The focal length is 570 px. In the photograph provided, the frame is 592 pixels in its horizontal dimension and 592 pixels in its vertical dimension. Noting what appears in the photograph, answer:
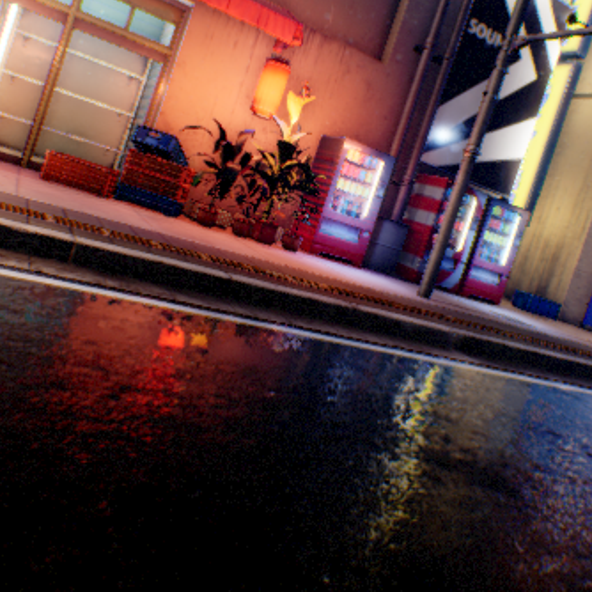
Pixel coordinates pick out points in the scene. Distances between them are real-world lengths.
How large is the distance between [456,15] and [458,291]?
547cm

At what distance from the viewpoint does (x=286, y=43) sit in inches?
344

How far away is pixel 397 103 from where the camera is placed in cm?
1049

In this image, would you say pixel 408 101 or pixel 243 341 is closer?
pixel 243 341

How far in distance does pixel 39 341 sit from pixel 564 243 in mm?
13913

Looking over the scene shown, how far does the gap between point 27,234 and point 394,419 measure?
2987 millimetres

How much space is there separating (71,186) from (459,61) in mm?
7617

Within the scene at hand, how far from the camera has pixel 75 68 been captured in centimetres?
963

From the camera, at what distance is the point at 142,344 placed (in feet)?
11.1

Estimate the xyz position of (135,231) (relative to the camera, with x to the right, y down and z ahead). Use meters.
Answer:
(-1.69, -0.71, 5.93)

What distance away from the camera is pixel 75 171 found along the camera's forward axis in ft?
25.1

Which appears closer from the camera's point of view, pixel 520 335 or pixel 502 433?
pixel 502 433

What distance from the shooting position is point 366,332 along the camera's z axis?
229 inches

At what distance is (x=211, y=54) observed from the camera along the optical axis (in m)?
8.75

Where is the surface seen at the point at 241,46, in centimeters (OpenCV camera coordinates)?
(-90, -417, 892)

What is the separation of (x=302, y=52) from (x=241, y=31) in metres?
1.15

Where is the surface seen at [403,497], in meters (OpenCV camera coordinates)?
(0.47, 0.85, 2.65)

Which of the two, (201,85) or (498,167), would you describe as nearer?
(201,85)

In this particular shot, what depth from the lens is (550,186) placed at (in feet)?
48.5

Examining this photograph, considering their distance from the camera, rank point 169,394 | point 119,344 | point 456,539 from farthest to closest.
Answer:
point 119,344 > point 169,394 > point 456,539

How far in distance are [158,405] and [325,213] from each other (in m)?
7.18

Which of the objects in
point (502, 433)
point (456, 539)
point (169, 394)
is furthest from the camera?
point (502, 433)

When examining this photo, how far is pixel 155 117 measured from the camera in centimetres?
882
